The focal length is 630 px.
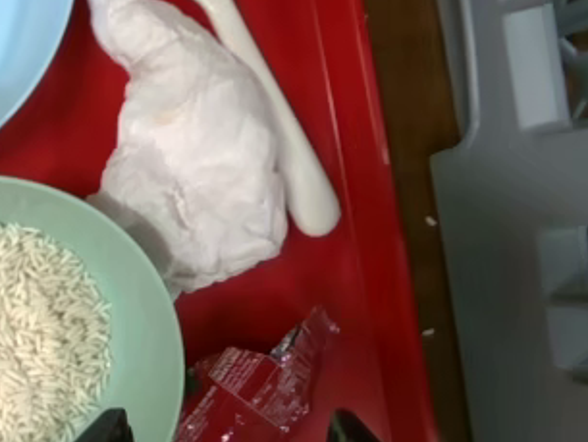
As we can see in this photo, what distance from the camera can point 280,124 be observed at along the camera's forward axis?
25.2 cm

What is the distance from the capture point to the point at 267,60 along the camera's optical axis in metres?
0.263

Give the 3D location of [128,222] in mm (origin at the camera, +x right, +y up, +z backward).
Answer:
(-58, -1, -214)

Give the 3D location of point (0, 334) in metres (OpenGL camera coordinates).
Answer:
(-0.099, -0.039, -0.203)

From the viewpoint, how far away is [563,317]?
25.5 centimetres

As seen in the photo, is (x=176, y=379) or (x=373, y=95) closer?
(x=176, y=379)

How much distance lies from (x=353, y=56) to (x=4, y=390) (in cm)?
18.8

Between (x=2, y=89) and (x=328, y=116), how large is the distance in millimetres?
133

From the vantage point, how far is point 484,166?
273mm

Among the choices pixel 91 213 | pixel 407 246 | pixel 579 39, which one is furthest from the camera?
pixel 579 39

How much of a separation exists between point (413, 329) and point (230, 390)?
3.46 inches

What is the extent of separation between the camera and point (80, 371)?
8.68 inches

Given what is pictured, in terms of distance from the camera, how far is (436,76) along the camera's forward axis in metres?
0.303

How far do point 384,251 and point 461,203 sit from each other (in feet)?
0.144

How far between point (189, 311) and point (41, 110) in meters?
0.095

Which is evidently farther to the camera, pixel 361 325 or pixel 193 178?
pixel 361 325

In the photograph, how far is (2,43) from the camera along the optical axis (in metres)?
0.216

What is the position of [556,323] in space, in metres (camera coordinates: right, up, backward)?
(0.102, -0.040, -0.256)

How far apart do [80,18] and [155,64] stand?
4.2 cm

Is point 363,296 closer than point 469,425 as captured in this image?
Yes

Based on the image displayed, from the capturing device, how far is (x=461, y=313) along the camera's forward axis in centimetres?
30.1

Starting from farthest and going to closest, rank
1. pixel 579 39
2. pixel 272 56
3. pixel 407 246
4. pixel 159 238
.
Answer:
pixel 579 39 > pixel 407 246 > pixel 272 56 > pixel 159 238

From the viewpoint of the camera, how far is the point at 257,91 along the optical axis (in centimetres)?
23.2
